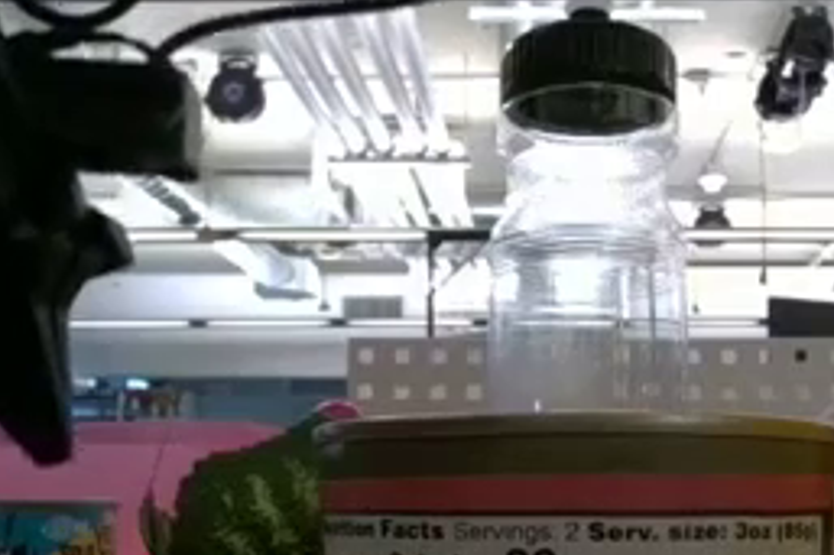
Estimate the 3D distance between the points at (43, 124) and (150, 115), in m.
0.034
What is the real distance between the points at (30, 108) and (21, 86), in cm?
1.0
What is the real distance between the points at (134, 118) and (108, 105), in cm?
0.9
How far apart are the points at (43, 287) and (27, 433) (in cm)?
5.0
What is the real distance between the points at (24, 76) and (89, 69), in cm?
2.1
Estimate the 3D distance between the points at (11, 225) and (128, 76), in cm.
6.2
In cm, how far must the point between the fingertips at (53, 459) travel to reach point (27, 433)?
1.4
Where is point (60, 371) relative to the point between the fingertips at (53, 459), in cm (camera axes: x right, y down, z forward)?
0.1, -3.0, 0.4
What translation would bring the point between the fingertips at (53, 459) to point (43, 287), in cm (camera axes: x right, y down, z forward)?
0.3, -5.8, -1.2
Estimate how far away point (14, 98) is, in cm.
34.2
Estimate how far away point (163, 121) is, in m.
0.351
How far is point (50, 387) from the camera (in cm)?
35.8
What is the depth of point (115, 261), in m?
0.430
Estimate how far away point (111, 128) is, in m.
0.348
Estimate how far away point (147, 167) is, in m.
0.377
